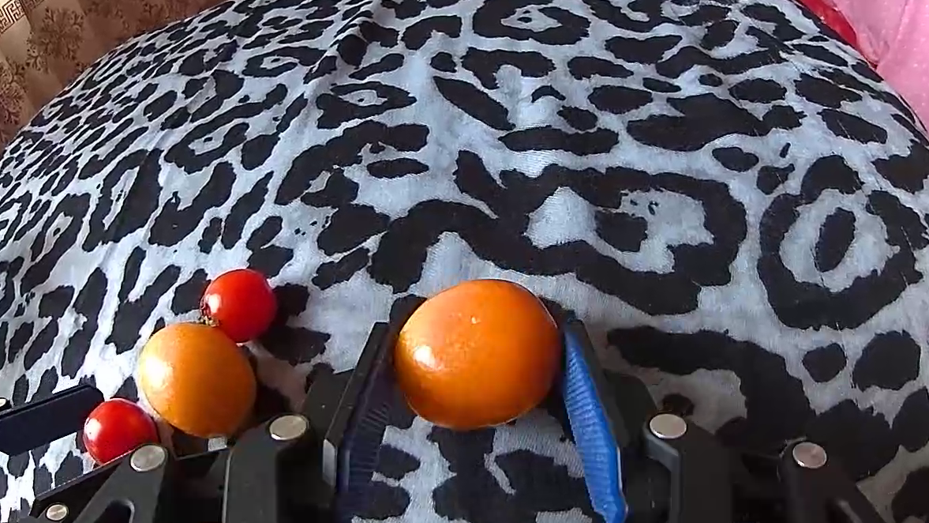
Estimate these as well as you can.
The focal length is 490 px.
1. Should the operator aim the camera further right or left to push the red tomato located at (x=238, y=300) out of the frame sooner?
Right.
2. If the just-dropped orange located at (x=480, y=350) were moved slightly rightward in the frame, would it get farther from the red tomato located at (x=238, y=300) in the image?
Yes.
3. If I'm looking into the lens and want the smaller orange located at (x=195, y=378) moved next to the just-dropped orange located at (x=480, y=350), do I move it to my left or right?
Left.
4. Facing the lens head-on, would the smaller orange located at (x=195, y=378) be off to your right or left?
Right.
